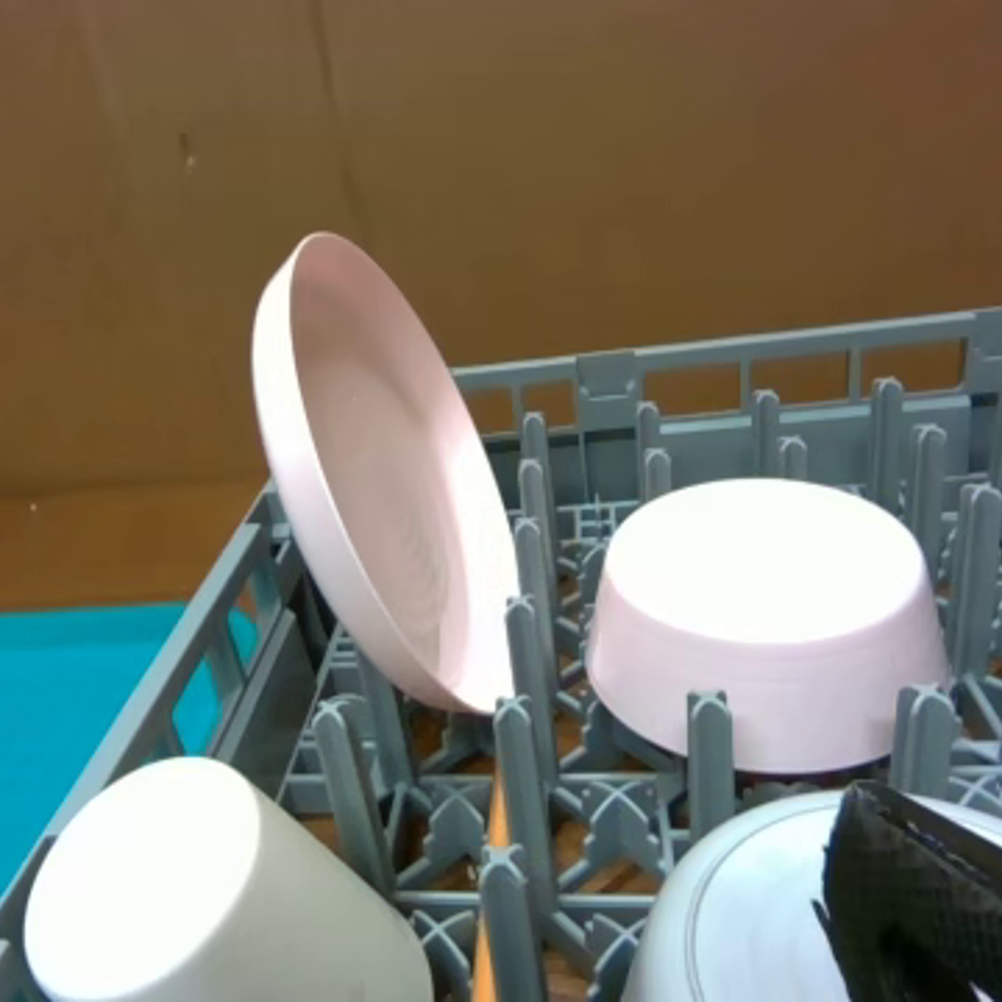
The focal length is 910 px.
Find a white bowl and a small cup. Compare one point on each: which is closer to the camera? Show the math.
White bowl: pixel (764, 583), depth ≈ 27.3 cm
Small cup: pixel (193, 905), depth ≈ 17.5 cm
Depths: 17.5 < 27.3
Answer: small cup
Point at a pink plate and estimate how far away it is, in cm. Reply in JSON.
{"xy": [374, 443], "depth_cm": 35.6}
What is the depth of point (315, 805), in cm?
34.1
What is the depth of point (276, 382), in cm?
25.6
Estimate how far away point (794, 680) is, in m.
0.255
